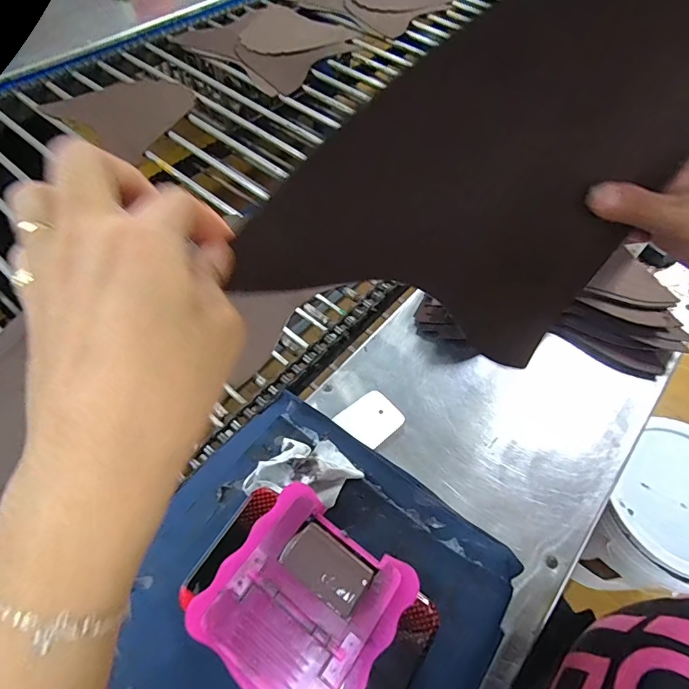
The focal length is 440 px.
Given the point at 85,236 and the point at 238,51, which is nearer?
the point at 85,236

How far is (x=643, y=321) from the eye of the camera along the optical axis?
51.0cm

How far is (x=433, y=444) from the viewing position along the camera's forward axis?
46.2 centimetres

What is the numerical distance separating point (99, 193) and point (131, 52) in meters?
1.01

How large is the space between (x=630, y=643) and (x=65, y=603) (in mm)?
263

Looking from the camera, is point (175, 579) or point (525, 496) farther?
point (525, 496)

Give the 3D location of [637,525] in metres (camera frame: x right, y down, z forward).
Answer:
(0.530, 0.326, 0.790)

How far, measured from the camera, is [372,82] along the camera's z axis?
887 mm

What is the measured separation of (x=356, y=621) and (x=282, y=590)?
1.88 inches

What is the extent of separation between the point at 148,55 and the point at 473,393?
3.166 ft

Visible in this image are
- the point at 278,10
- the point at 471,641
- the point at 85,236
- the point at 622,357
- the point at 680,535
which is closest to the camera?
the point at 85,236

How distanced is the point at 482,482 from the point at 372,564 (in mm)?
197

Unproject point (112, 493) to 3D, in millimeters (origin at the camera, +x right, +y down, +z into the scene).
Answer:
(-66, 42, 125)

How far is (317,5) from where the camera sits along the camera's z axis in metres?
1.07

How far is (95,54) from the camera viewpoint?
0.91 meters

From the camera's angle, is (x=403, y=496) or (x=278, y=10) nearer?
(x=403, y=496)

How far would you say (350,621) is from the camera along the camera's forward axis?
260mm

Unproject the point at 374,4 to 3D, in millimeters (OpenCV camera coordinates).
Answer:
(73, -827, 1065)

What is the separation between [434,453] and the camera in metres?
0.46

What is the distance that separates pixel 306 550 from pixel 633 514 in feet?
2.55

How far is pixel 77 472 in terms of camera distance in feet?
0.41

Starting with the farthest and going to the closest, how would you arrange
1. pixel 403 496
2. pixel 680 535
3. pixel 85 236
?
pixel 680 535 > pixel 403 496 > pixel 85 236

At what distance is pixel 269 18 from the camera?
1056 millimetres
